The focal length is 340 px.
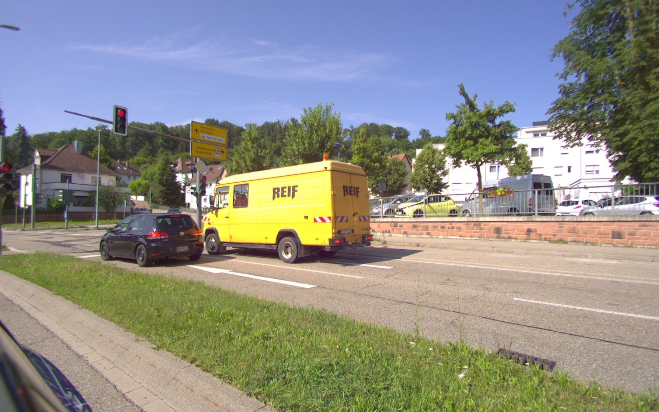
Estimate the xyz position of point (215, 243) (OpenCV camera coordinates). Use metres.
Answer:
(-3.76, 1.29, 11.82)

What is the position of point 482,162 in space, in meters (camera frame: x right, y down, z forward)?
(7.50, -1.94, 16.31)

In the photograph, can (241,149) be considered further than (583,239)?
Yes

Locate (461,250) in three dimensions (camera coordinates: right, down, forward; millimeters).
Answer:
(4856, 1572, 12129)

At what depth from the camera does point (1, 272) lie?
8.18 meters

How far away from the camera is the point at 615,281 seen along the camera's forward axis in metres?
6.86

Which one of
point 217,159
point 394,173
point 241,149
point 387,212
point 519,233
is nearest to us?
point 519,233

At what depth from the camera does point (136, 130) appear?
56.0 feet

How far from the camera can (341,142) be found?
23.0 meters

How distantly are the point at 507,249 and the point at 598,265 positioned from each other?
9.26 ft

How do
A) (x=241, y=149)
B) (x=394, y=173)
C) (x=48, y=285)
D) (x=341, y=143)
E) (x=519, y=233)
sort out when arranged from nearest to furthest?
(x=48, y=285) < (x=519, y=233) < (x=341, y=143) < (x=241, y=149) < (x=394, y=173)

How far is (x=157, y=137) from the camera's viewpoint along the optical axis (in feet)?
58.3

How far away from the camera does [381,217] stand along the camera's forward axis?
692 inches

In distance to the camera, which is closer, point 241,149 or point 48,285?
point 48,285

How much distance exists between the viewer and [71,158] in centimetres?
5460

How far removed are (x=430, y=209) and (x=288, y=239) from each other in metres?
10.9

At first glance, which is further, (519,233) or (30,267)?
(519,233)

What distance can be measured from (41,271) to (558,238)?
15704 millimetres

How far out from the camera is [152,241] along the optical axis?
9097mm

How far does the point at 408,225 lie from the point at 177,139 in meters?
12.9

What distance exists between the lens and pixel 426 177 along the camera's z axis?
38499 mm

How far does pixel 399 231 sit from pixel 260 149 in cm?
1980

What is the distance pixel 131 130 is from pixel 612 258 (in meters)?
19.7
